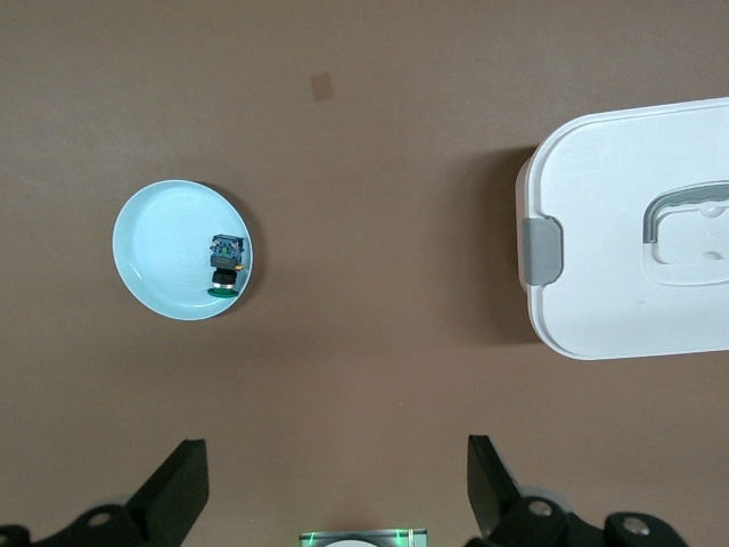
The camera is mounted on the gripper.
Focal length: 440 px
> how far away is the blue plate at pixel column 160, row 245 from the camera in this shot
(A) 5.9 inches
(B) 11.7 inches
(C) 23.2 inches
C
> Can you tell how far the point at column 441, row 309 is from the camera?
(A) 2.5 inches
(B) 5.3 inches
(C) 23.4 inches
(D) 11.1 inches
C
> How far does the point at column 56, row 270 lie from the point of view of this shot?
(A) 11.1 inches
(B) 23.9 inches
B
> Length of the straight line joining the blue plate at pixel column 160, row 245 and the point at column 598, row 130?
(A) 9.8 inches
(B) 20.9 inches
B
> Please compare the point at column 598, row 130 and the point at column 115, row 318 and say which is nearer to the camera.
(A) the point at column 598, row 130
(B) the point at column 115, row 318
A
> So how far away from us is the point at column 609, row 430 in this picture?
(A) 17.4 inches
(B) 24.5 inches
B
